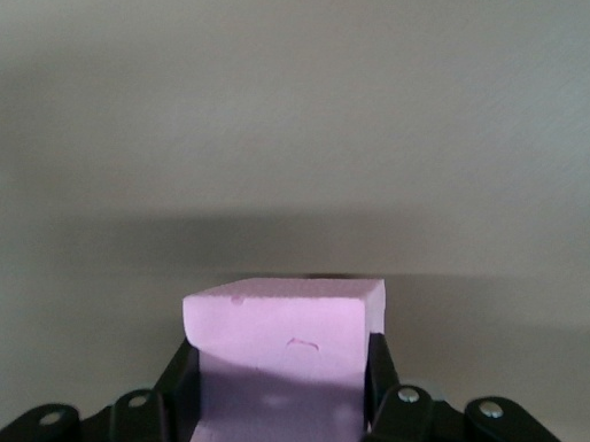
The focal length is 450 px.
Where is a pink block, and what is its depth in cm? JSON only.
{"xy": [282, 342], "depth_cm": 13.2}
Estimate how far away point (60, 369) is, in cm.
26.5
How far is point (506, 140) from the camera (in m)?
0.199
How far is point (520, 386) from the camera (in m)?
0.201
